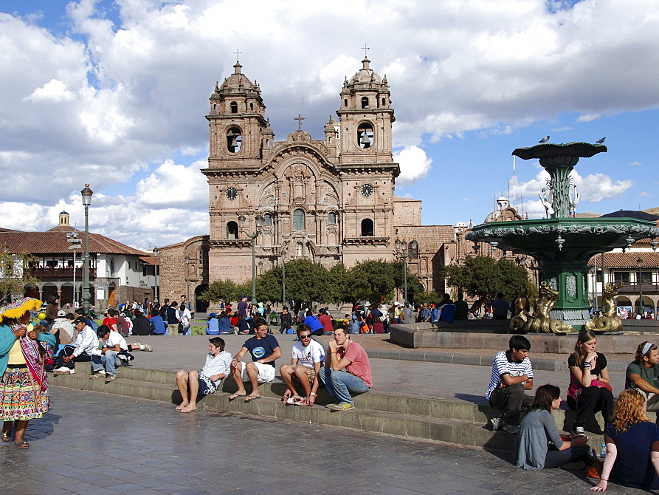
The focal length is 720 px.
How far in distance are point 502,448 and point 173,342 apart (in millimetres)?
14755

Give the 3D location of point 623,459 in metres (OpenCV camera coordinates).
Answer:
(2.59, 1.86, 6.32)

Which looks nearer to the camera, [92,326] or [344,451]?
[344,451]

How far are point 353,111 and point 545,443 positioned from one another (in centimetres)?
5372

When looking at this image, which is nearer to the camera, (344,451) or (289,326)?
(344,451)

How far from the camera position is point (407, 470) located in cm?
693

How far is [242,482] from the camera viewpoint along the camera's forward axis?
6.56 metres

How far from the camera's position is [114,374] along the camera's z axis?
1276cm

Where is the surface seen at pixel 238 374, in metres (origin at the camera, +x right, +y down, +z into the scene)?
(-1.31, 1.83, 10.44)

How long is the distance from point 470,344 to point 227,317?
13.5 m

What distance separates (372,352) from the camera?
14749mm

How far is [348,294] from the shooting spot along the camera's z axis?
55.6 meters

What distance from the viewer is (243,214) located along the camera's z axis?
61.3 m

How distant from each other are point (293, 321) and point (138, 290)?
43.9 m

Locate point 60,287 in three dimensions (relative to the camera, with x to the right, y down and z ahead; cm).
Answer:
(-2406, 353, 6489)

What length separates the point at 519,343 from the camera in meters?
7.85

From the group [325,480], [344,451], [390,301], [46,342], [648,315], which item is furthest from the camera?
[390,301]

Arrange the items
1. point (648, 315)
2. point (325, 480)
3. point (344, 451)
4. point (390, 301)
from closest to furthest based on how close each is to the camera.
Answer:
point (325, 480) < point (344, 451) < point (648, 315) < point (390, 301)

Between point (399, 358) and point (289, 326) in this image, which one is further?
point (289, 326)

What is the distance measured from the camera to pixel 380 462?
7296 mm

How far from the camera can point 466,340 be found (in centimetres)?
1469

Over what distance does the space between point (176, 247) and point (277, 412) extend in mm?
58140

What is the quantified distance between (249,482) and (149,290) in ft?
230
